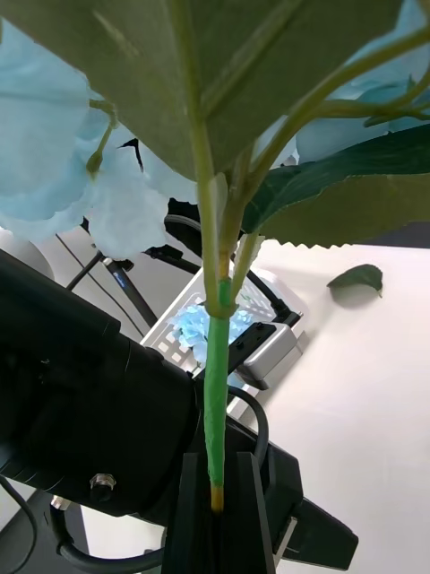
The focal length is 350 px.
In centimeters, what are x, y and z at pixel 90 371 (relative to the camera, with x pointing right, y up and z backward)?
(-5.3, -3.7, -15.6)

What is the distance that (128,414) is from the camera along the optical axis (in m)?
0.164

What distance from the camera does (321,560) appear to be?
19.8 centimetres

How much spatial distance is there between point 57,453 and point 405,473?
0.369 m

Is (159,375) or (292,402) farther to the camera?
(292,402)

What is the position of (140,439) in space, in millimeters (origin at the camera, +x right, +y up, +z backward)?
(-33, -72, -165)

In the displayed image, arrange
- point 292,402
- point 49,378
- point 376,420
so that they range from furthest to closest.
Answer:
point 292,402 > point 376,420 > point 49,378

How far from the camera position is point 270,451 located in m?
0.193

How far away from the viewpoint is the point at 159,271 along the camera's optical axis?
1.499 m

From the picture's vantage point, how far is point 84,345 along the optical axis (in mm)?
156

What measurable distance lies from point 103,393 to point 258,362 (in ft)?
0.331

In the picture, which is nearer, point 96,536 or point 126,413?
point 126,413

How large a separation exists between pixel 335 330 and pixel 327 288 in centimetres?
10.2

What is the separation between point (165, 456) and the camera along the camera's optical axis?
17.0cm

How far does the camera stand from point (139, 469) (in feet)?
0.544

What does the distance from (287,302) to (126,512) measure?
450 mm

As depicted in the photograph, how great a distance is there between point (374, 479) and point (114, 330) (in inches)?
14.47

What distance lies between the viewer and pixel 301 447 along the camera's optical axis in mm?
469

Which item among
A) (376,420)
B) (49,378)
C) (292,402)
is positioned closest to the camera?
(49,378)

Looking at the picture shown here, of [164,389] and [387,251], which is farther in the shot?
[387,251]

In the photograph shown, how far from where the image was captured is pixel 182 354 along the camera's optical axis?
2.502 feet

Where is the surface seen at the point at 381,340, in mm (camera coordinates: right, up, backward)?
(240, -73, -492)

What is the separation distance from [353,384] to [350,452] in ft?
0.301
